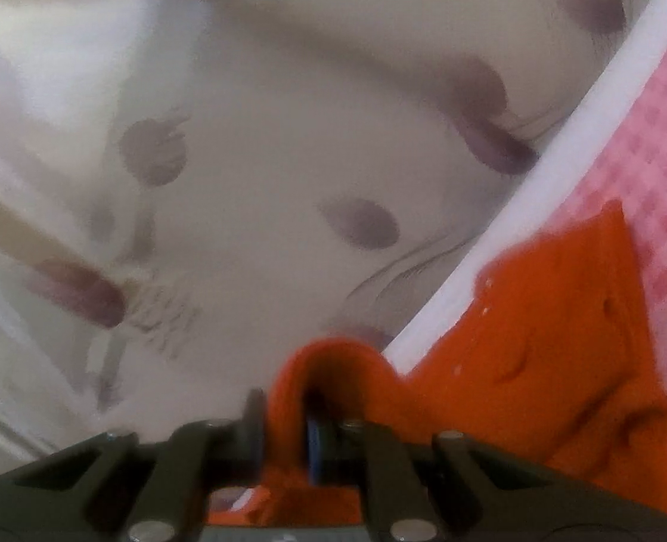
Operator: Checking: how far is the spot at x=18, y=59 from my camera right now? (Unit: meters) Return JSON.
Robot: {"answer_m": 0.362}
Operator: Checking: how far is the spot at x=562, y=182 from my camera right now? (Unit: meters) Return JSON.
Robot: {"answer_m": 0.298}
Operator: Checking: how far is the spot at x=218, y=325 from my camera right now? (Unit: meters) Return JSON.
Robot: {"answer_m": 0.544}
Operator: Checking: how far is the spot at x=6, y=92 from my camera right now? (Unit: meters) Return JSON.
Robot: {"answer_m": 0.385}
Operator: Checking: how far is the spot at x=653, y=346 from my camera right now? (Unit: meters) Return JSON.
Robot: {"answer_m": 0.162}
